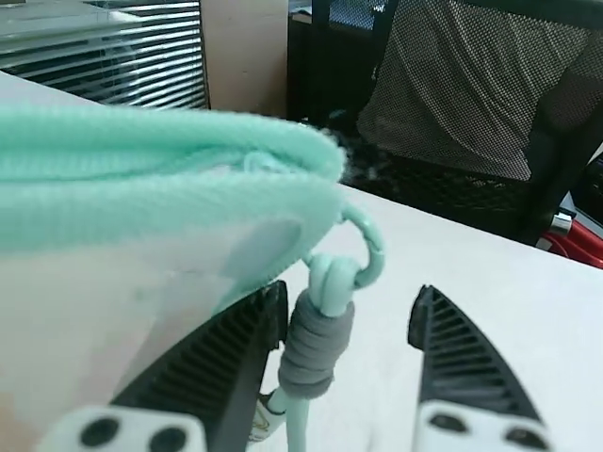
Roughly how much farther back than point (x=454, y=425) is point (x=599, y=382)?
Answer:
24.2cm
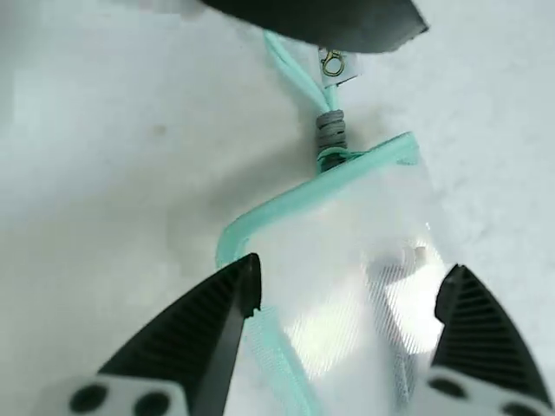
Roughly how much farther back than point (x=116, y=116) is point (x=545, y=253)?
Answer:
8.2cm
